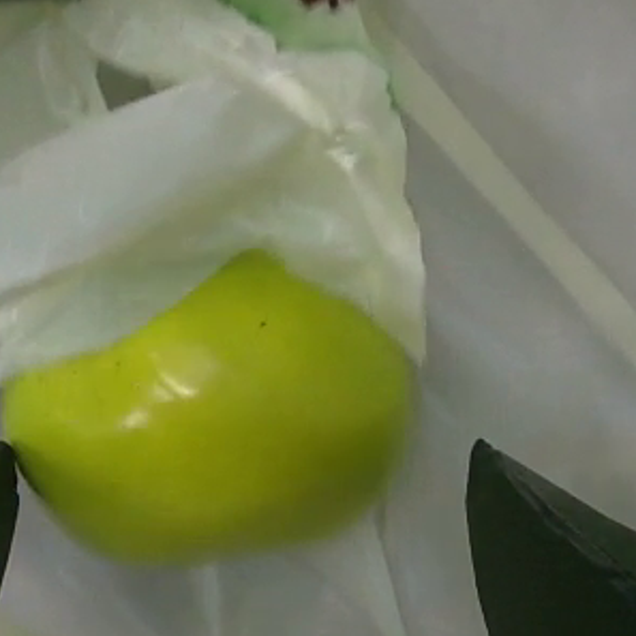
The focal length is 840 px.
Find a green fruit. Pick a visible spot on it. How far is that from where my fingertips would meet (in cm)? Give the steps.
Where the fingertips would meet: at (237, 469), depth ≈ 14.9 cm
Green fruit: at (238, 427), depth ≈ 13.6 cm
Ahead = object depth - fingertip depth = 13.6 - 14.9 = -1.3 cm
Right of the fingertips ≈ 0.1 cm
Down from the fingertips ≈ -0.8 cm
Distance = sqrt(ahead^2 + right^2 + down^2) = sqrt((-1.3)^2 + 0.1^2 + (-0.8)^2) = 1.5 cm
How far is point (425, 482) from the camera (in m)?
0.195
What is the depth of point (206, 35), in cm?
14.2
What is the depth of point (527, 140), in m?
0.176
